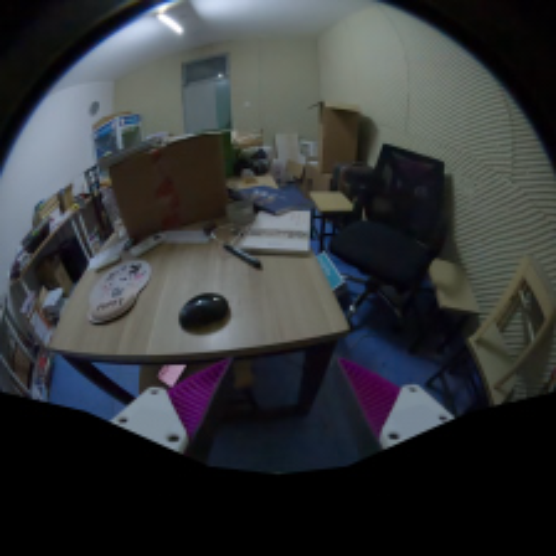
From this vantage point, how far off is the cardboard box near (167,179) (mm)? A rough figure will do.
607 millimetres.
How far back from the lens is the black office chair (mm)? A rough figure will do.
1194 millimetres.
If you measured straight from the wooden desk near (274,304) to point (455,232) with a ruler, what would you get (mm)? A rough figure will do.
1284 millimetres.
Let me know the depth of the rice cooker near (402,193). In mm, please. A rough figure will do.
Not in view.
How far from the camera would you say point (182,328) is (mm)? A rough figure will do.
386 millimetres.
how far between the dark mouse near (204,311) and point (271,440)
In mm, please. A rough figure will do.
764 millimetres.
